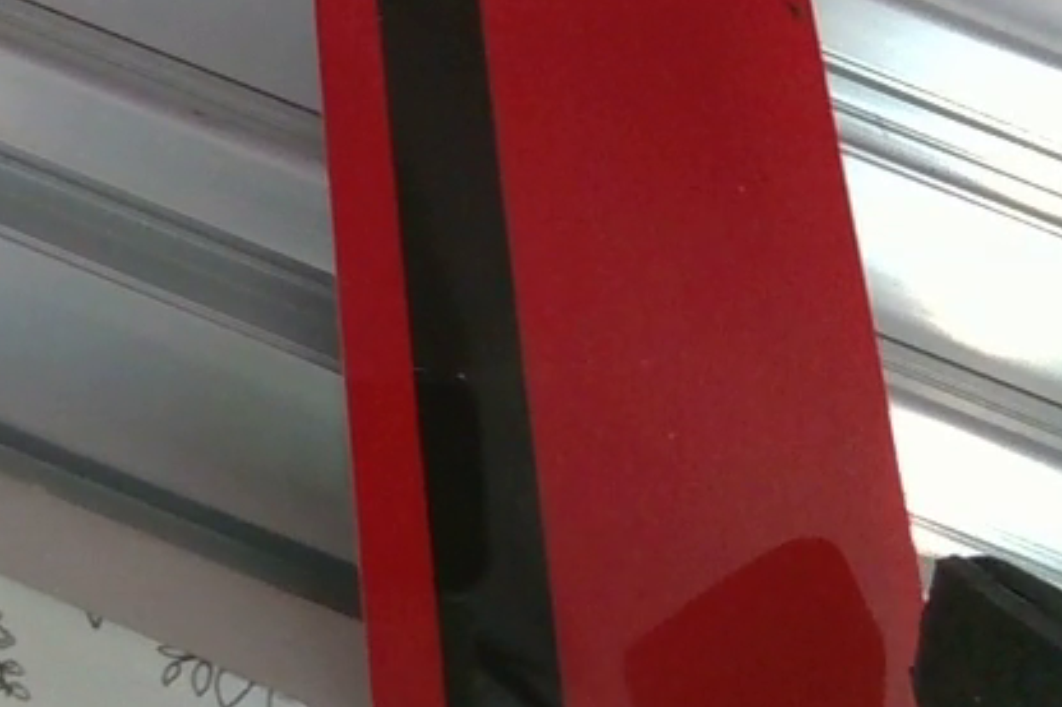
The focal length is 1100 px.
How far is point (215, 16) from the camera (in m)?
0.14
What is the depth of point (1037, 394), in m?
0.14
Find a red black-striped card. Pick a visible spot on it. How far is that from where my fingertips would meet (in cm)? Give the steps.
Where the fingertips would meet: pixel (420, 616), depth ~ 9.5 cm
Red black-striped card: pixel (644, 573), depth ~ 10.3 cm
Forward = object depth - fingertip depth = 10.3 - 9.5 = 0.8 cm
Right of the fingertips ~ 2.1 cm
Down from the fingertips ~ -0.1 cm
Straight-line distance = sqrt(forward**2 + right**2 + down**2) = sqrt(0.8**2 + 2.1**2 + (-0.1)**2) = 2.2 cm
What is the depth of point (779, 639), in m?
0.10
